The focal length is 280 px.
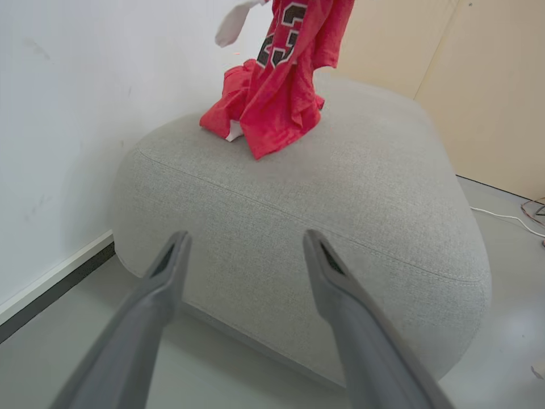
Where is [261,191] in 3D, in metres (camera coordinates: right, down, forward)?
(-0.015, -0.016, 0.359)

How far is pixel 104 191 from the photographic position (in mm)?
527

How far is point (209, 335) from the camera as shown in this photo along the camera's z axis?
20.59 inches

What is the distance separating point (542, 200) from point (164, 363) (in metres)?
1.88

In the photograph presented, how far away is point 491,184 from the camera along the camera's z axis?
1538mm

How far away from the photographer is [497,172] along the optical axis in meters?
1.50

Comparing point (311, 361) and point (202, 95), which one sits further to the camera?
point (202, 95)

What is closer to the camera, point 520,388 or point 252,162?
point 252,162

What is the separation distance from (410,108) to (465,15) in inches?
33.57

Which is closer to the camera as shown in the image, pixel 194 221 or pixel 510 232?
pixel 194 221

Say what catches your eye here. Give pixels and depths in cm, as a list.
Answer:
- seat [302,187]: 36.7 cm
- clothing [279,91]: 39.2 cm

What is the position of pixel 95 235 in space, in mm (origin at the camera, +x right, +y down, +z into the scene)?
(-376, 65, 544)

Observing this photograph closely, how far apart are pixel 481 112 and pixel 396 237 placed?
144.2 centimetres

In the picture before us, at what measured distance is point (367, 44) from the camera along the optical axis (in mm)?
1417

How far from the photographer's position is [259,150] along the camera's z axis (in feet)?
1.28

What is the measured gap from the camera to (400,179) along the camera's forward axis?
0.42 m

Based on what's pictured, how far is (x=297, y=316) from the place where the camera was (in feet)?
1.20

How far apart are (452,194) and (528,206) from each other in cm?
137.4
